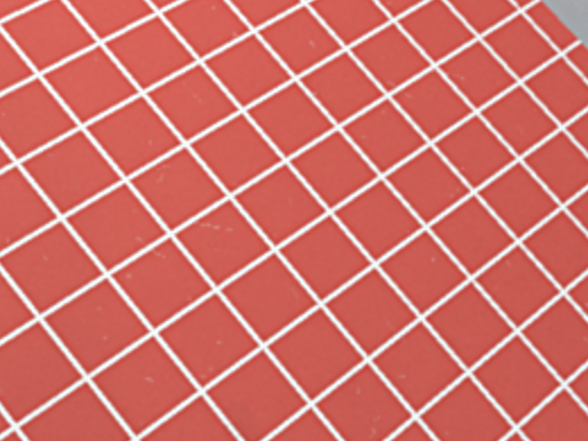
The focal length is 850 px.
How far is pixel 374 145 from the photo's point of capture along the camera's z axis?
452 millimetres

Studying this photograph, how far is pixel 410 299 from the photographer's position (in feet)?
1.365

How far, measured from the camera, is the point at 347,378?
1.294 feet

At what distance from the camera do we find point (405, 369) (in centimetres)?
40.0

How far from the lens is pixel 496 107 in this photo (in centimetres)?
47.3
